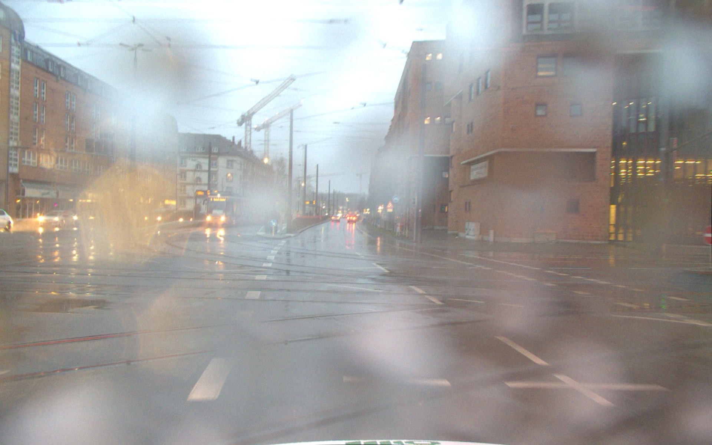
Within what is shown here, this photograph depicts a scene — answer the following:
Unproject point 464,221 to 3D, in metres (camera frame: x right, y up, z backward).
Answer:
(9.31, -0.21, -54.38)

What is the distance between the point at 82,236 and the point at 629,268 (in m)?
33.0

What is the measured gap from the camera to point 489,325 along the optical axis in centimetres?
908

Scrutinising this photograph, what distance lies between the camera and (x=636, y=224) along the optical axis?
1646 inches

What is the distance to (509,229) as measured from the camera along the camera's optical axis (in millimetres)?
43915

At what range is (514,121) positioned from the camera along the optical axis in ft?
144

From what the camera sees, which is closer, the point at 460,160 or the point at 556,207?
the point at 556,207

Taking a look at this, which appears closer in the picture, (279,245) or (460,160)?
(279,245)

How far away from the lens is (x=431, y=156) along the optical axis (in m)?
71.2

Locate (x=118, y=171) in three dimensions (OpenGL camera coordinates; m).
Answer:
(-18.11, 3.36, -44.64)

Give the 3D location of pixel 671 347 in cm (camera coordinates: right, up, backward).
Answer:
(393, -155, -760)

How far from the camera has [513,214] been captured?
43.8 metres

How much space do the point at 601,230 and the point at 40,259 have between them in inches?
1475

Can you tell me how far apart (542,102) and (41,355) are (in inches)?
1631

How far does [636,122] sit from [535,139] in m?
6.82

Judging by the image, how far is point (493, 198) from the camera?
45.4 metres

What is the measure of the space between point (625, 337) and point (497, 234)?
120 ft

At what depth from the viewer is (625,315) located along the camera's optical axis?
1010 cm

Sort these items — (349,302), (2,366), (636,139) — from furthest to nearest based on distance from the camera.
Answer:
(636,139) → (349,302) → (2,366)

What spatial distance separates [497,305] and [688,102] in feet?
117

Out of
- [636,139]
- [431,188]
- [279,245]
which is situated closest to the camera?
[279,245]

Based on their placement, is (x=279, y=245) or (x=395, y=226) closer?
(x=279, y=245)

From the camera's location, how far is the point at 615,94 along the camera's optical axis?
140 feet
